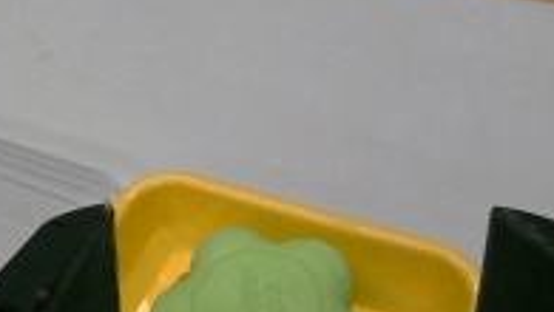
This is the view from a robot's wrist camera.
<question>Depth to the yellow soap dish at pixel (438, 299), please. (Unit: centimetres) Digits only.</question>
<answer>20.1</answer>
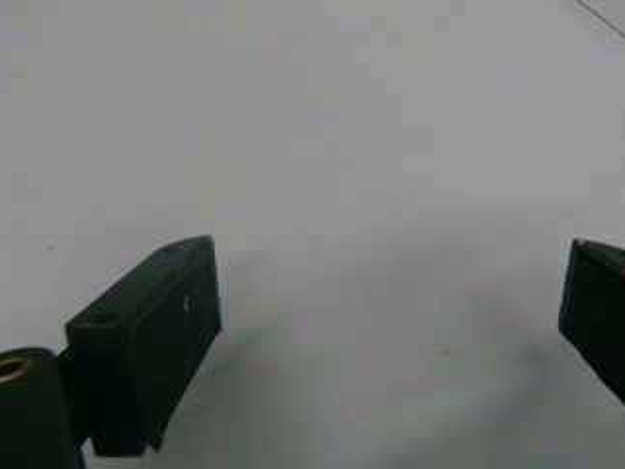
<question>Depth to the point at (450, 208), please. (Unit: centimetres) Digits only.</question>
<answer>16.9</answer>
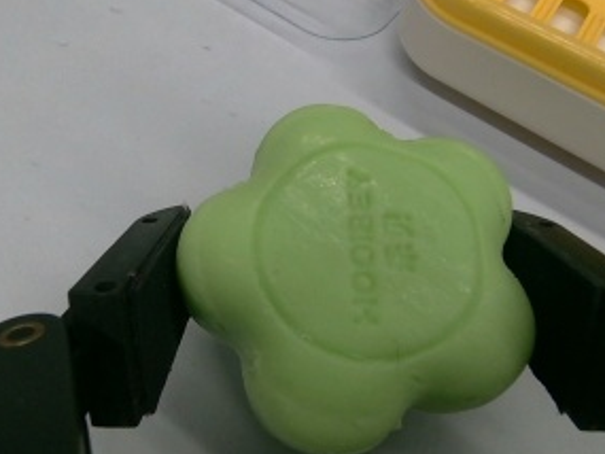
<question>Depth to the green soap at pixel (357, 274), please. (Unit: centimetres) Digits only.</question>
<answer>7.0</answer>
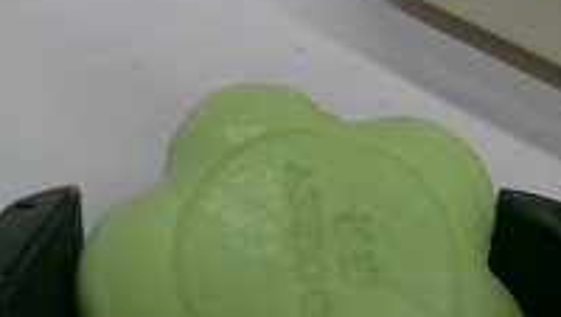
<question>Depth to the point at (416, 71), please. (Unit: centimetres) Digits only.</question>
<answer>14.3</answer>
